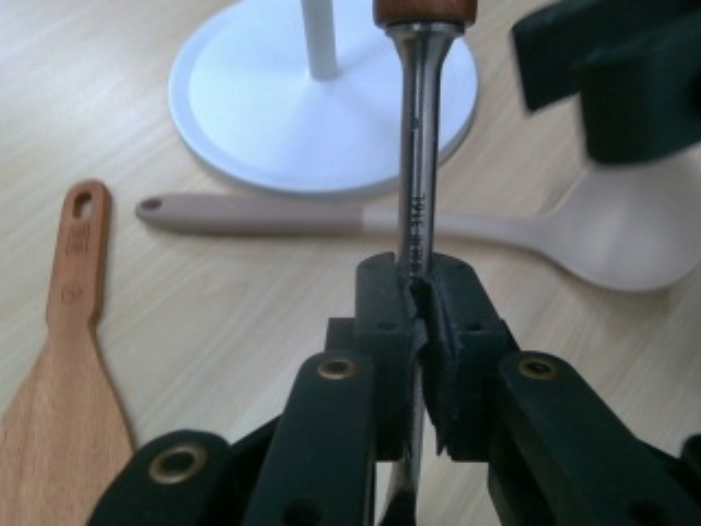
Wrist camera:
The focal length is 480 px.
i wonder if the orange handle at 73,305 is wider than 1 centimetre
yep
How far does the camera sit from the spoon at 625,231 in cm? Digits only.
27.3
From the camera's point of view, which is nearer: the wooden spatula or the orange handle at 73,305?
wooden spatula
